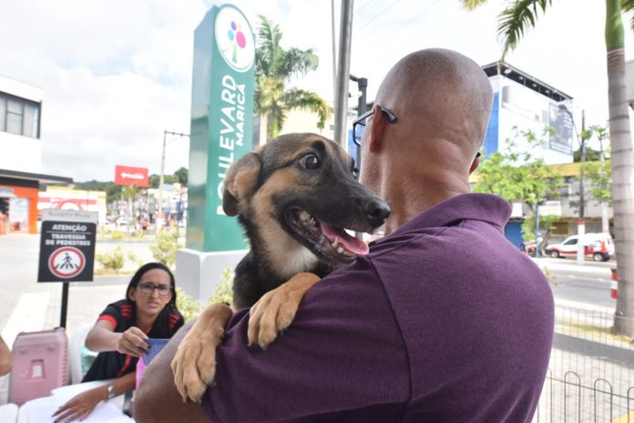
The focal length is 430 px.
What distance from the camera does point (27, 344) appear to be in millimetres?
3650

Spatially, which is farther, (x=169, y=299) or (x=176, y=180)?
(x=176, y=180)

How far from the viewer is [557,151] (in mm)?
33531

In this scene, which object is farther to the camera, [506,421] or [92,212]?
[92,212]

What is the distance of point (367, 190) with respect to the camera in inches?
55.8

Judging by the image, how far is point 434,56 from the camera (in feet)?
5.42

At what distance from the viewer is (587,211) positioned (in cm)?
3209

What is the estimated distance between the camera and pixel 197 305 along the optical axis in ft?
19.2

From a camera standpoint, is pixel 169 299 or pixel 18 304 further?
pixel 18 304

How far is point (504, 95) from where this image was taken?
3381 centimetres

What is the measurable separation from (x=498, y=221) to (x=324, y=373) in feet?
2.40

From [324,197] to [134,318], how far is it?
2928 mm

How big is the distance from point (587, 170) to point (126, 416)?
2734 cm

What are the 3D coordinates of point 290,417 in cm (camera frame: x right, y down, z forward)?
(-6, 43, 90)

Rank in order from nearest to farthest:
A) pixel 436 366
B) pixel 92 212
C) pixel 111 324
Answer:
pixel 436 366 < pixel 111 324 < pixel 92 212

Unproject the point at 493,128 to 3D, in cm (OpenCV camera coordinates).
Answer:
(1348, -630, 3269)

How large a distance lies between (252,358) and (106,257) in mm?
15135

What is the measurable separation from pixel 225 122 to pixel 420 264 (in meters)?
7.53

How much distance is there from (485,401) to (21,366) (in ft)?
13.1

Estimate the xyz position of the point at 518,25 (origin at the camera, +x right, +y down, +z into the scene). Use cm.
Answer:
(344, -318, 730)

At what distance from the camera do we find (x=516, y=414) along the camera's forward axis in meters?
1.02

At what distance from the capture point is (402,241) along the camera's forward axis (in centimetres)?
104

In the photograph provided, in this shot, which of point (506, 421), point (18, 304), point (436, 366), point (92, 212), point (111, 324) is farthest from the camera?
point (18, 304)
